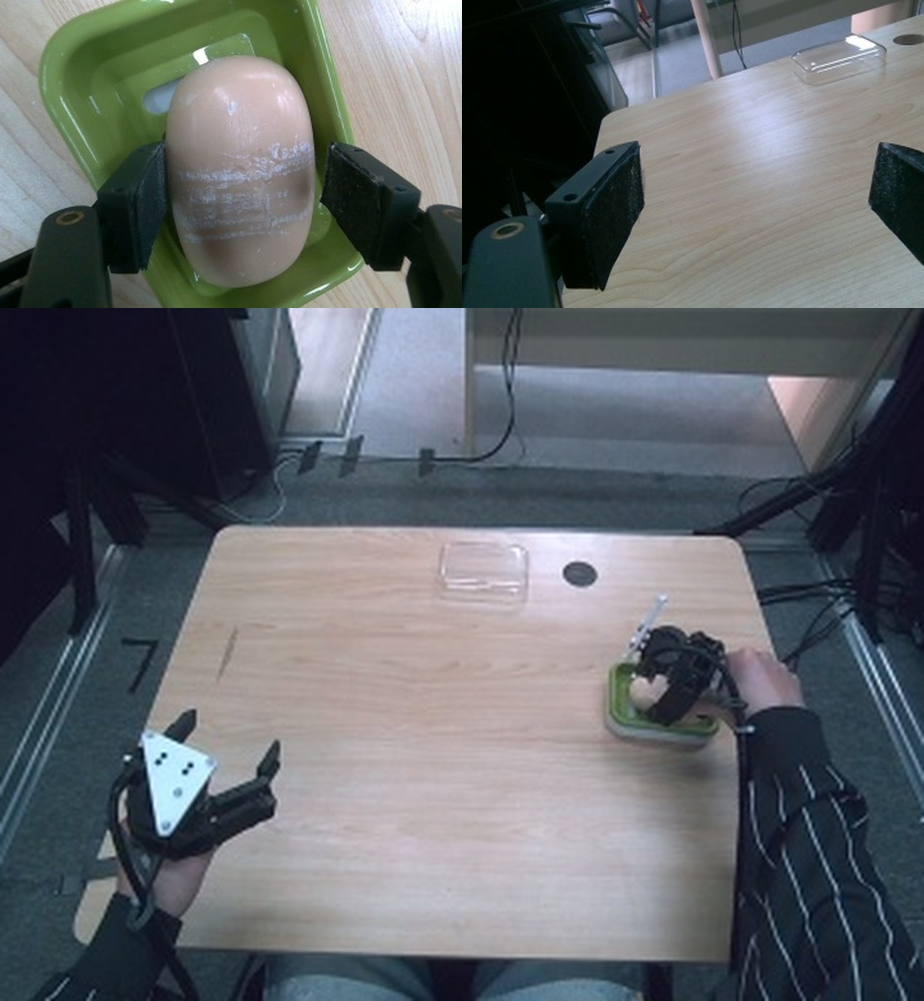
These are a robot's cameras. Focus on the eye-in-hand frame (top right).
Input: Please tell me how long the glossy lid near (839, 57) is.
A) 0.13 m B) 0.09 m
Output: A)
